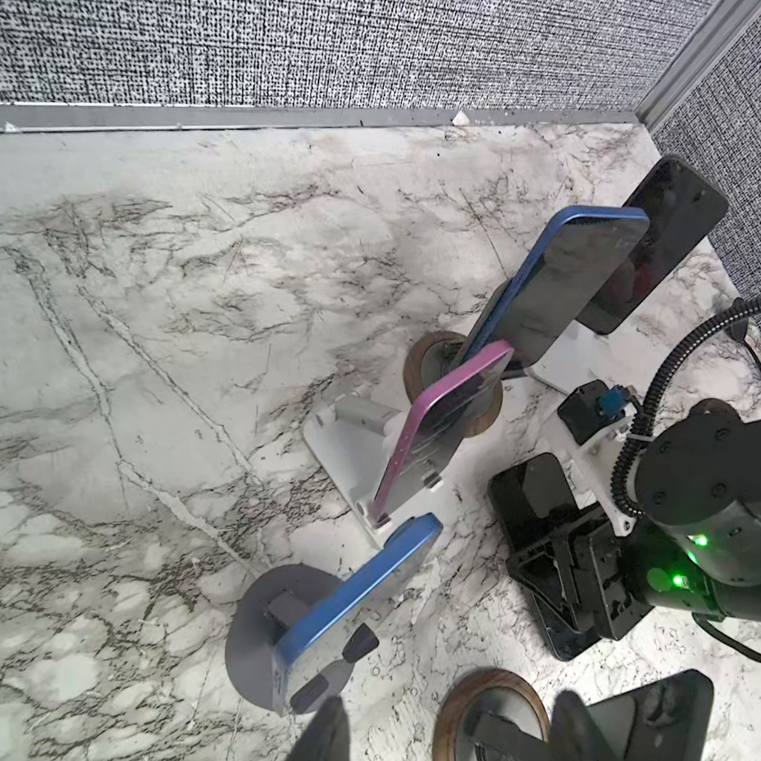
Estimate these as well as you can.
- Along the gripper's pointing direction, would the phone at pixel (684, 206) lie beyond a 60 centimeters advance?
1) Yes
2) No
- 2)
- From the jaws, how far left or right is the phone at pixel (684, 206)?
1) right 19.3 centimeters
2) left 19.3 centimeters
- 1)
- Given the wrist camera frame, should the end effector be moved up or down to point directly at the phone at pixel (684, 206)?
1) down
2) up
- 2)
